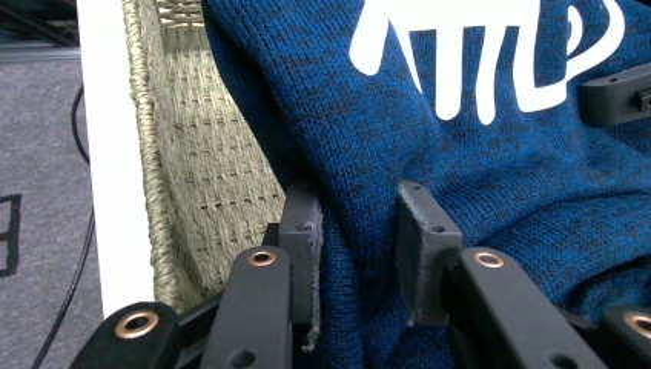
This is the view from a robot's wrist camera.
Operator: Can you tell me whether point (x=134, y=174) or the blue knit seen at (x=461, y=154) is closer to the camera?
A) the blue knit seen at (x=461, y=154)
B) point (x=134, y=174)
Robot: A
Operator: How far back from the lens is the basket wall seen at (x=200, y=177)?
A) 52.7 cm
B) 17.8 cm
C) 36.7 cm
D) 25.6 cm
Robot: D
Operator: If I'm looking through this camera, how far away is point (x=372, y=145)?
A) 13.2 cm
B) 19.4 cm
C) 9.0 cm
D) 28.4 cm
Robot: C
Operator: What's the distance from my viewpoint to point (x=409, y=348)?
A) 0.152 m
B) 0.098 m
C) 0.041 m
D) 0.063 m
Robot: B
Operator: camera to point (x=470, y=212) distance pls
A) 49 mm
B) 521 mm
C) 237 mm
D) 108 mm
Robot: D
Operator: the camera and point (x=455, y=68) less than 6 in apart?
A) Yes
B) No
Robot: A
